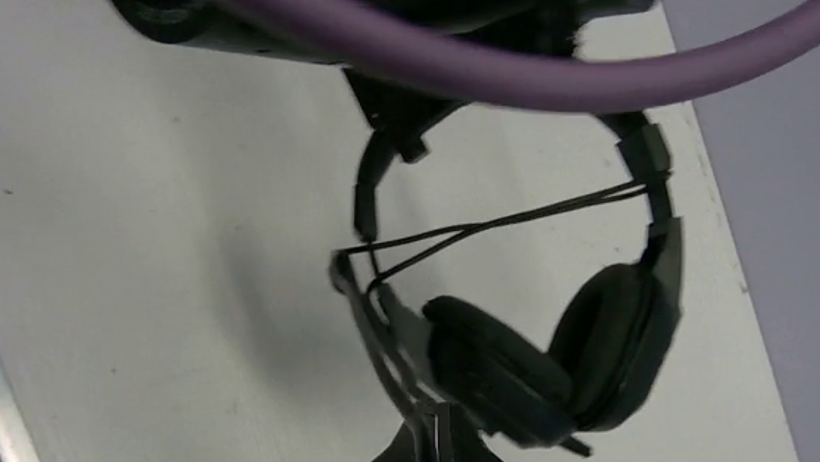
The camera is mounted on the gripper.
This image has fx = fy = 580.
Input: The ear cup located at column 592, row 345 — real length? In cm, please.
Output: 7.9
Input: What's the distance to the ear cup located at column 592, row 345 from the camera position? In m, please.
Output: 0.277
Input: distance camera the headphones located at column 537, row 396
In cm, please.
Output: 26.3
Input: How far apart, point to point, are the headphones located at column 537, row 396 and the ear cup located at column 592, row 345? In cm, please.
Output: 4.0
